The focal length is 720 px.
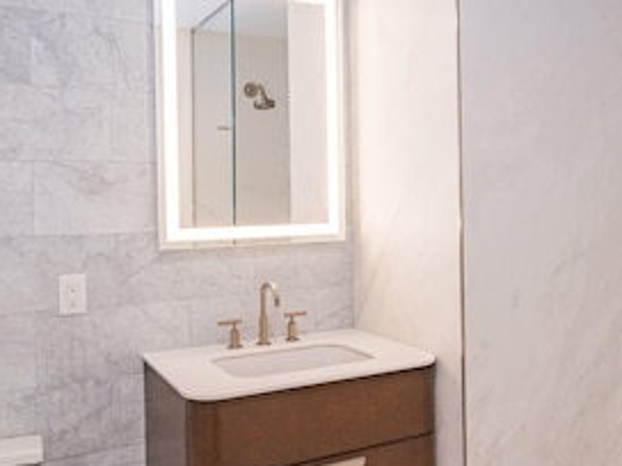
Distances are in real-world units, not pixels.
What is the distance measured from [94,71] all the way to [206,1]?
0.44m

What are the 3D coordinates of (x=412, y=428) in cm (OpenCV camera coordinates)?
(29, 56, 201)

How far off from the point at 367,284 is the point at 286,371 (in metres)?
0.43

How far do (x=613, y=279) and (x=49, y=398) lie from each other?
1768 mm

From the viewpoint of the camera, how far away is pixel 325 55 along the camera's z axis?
251cm

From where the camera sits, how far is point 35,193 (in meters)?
2.09

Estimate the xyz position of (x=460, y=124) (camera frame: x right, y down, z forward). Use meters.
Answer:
(0.42, -0.29, 1.99)

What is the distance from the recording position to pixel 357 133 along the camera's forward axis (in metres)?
2.49

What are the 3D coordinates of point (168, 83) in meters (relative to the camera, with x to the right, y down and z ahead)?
(-0.43, -0.45, 2.26)

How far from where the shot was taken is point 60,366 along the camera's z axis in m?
2.10

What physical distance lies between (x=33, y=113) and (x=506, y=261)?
1405mm

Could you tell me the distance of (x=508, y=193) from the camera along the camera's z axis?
206cm

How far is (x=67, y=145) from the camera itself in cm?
213

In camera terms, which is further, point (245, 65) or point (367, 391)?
point (245, 65)

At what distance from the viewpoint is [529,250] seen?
209 centimetres

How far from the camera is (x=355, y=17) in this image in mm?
2511

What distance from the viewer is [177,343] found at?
226cm

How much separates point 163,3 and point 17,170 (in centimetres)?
67

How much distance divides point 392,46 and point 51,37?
3.29 ft

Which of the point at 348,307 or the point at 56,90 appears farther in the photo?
the point at 348,307

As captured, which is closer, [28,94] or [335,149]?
[28,94]
